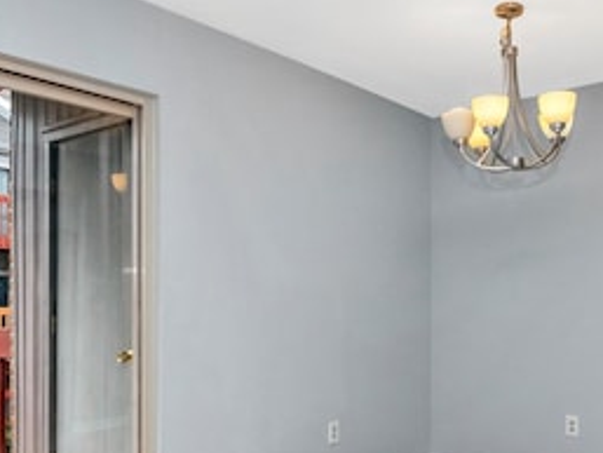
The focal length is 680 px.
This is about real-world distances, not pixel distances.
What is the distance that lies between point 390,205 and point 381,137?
0.44 meters

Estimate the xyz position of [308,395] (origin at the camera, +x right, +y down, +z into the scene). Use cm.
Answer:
(6, 97, 377)

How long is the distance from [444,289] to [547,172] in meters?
1.07

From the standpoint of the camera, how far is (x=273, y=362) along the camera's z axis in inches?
142

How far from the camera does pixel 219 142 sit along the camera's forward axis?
3455mm

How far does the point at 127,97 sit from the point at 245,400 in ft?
5.05

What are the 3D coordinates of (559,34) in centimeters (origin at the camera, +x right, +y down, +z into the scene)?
(129, -94, 331)

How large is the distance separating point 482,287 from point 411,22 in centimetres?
191

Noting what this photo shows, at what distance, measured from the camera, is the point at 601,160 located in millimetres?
3927

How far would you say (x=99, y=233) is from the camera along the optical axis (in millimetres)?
3531

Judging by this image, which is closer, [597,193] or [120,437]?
[120,437]

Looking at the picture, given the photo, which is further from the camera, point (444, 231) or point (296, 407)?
point (444, 231)

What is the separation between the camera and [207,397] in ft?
10.8

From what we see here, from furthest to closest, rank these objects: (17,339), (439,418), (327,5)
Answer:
(439,418), (17,339), (327,5)

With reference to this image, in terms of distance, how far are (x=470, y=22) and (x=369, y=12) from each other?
19.0 inches

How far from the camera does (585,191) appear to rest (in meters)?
3.99

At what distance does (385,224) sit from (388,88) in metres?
0.85

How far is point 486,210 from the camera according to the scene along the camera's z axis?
445 cm

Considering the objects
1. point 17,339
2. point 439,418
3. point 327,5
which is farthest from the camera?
point 439,418

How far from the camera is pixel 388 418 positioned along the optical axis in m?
4.27

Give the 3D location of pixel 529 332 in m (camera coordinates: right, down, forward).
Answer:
(1.48, 0.69, 4.15)

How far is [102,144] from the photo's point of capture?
3483 mm

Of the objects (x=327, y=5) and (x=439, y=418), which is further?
(x=439, y=418)
